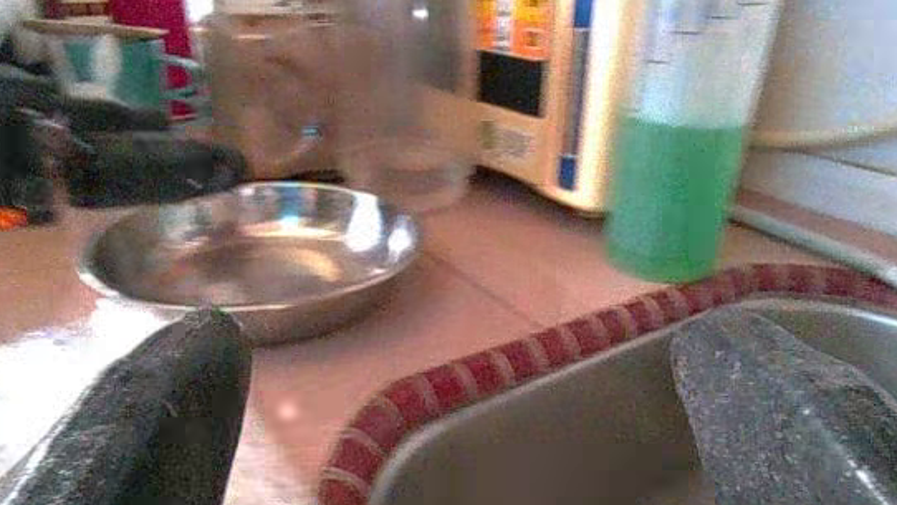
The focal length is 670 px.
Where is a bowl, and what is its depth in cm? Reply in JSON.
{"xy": [250, 254], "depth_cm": 37.4}
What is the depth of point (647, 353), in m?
0.329
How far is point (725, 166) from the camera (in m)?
0.323
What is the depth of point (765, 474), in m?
0.076
